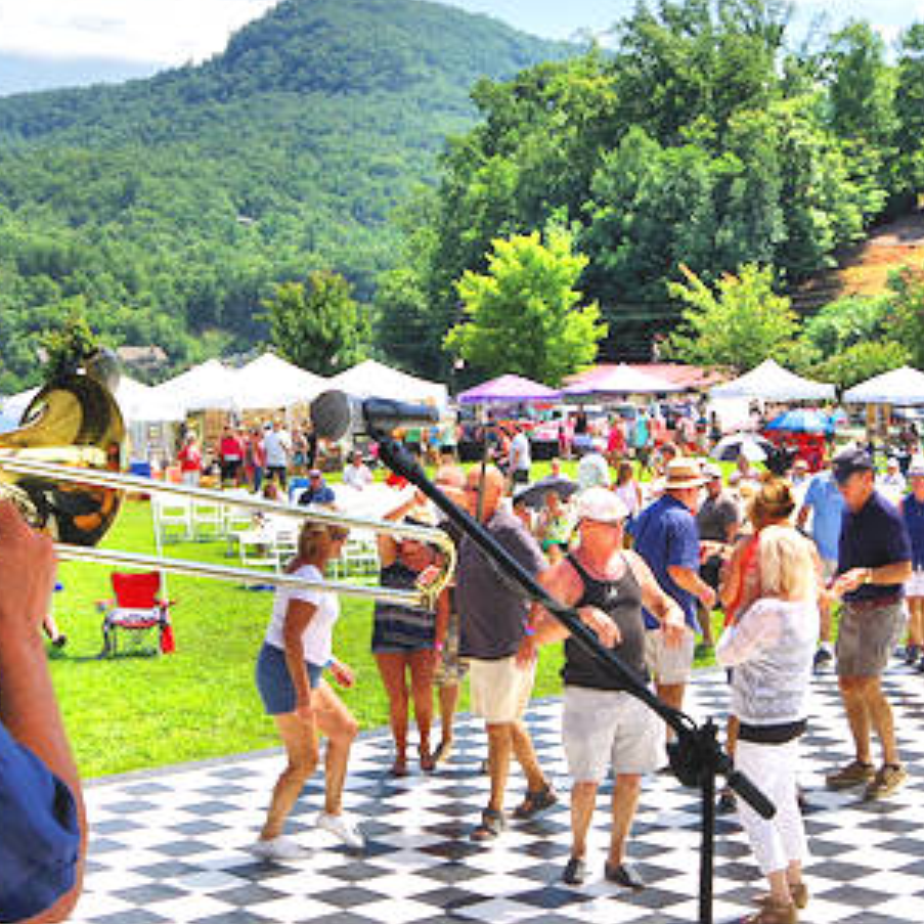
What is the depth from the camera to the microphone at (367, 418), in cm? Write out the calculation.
Edge pixels: (309, 414), (441, 414)
True size across the line of sight ≈ 28.4 cm
Size in pixels = 441 - 309 = 132 px
Focal length ≈ 1440 px
Depth = focal length × true size / size in pixels = 1440 × 28.4 / 132 = 309.8 cm
